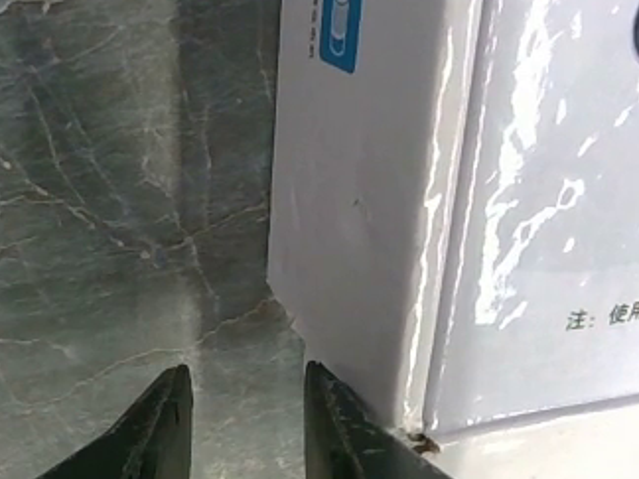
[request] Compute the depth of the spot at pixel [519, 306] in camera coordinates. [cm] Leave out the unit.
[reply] 12
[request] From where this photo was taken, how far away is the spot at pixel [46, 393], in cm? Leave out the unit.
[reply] 16
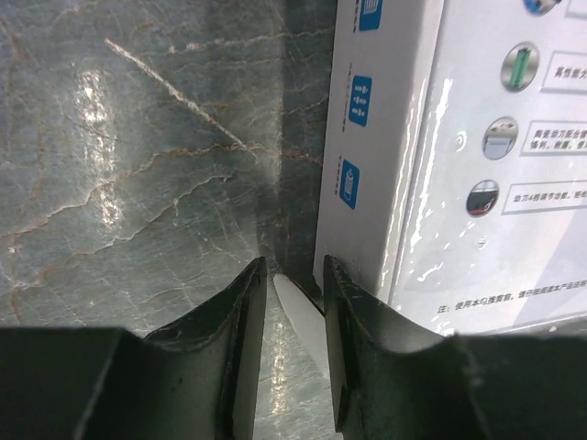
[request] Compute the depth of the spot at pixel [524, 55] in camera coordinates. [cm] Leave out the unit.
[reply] 10
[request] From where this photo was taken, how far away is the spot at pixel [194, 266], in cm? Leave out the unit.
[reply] 16
